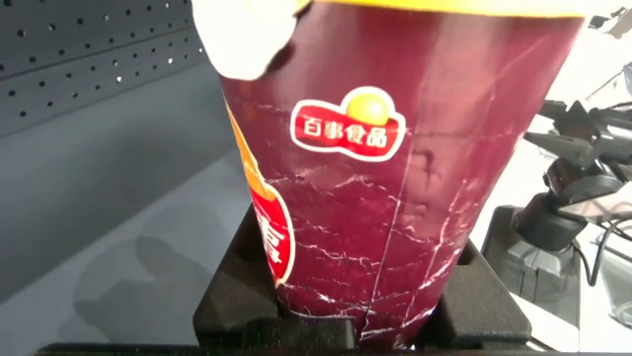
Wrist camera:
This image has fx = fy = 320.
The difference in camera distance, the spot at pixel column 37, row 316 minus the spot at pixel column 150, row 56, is -0.17m.
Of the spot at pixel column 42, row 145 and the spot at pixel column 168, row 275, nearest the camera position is the spot at pixel column 168, row 275.
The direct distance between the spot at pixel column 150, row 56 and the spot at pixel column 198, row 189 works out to 0.19m.
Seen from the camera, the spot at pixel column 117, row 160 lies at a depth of 0.32m.
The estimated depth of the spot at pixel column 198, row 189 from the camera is 0.33m.
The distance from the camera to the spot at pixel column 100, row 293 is 0.24m.
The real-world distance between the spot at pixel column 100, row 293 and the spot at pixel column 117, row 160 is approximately 0.14m.
